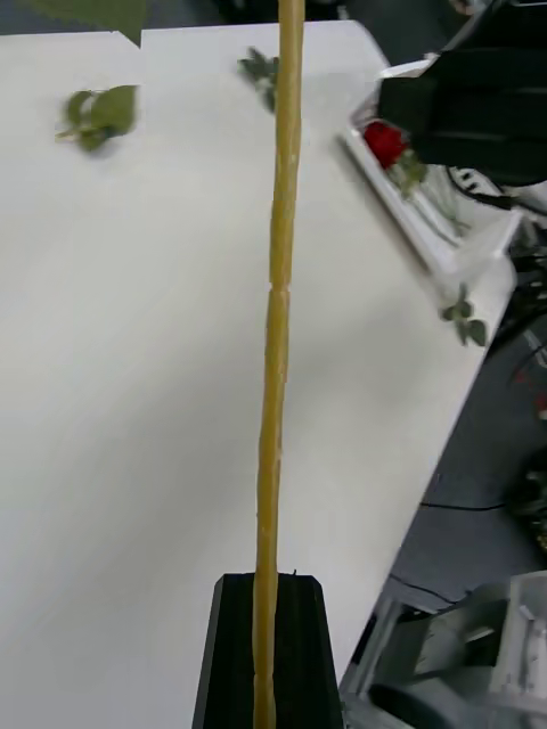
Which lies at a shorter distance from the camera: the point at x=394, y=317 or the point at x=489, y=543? the point at x=394, y=317
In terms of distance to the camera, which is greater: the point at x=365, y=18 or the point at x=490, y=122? the point at x=365, y=18
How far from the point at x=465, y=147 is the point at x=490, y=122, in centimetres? 1.9 cm
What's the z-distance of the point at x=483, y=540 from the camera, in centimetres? 195.2 cm
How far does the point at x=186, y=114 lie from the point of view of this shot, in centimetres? 57.2 cm
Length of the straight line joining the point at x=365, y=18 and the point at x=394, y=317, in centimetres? 308.0 cm
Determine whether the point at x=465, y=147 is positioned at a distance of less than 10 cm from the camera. no
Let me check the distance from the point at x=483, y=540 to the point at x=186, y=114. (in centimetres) 205.1 cm
